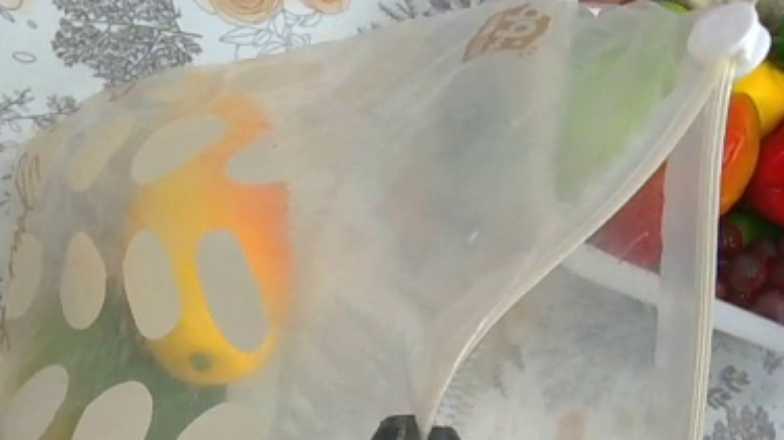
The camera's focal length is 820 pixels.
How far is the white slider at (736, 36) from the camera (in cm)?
17.6
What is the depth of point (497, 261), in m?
0.163
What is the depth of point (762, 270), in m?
0.438
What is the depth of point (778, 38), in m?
0.447
